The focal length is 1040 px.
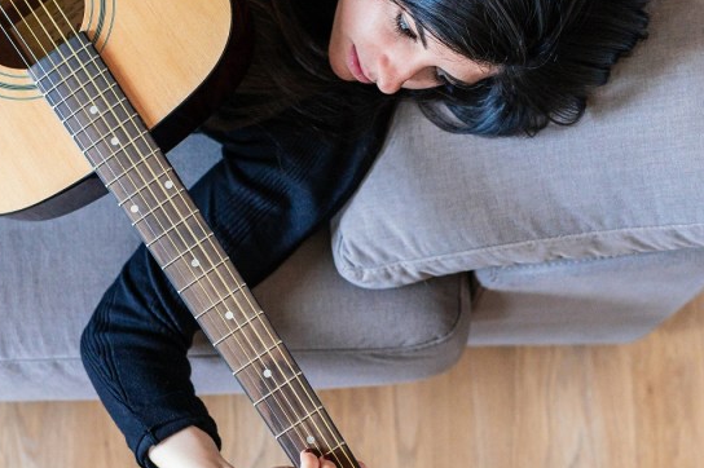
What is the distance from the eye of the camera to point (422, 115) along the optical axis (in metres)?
1.07

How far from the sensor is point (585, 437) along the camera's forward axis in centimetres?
156

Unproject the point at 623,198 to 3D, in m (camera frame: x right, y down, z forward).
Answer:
(0.26, -0.03, 1.02)

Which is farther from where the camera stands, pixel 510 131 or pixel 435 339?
pixel 435 339

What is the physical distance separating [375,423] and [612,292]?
478 millimetres

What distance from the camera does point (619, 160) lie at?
101cm

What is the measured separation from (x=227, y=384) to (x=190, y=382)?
0.51 ft

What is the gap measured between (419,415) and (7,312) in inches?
25.8

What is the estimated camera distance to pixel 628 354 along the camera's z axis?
1593 millimetres

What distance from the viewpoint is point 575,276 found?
115 centimetres

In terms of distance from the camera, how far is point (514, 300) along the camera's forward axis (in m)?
1.24

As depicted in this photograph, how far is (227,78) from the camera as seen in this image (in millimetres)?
1028

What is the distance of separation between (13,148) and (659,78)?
626 millimetres

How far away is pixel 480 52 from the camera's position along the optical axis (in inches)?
35.7

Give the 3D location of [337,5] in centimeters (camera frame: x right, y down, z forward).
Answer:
(-2, -23, 105)

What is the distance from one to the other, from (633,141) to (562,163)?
0.23 feet

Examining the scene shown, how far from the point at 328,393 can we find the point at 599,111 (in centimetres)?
70

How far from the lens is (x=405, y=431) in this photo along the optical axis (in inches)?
60.9

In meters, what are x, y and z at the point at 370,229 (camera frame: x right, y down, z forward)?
(0.02, 0.00, 1.08)
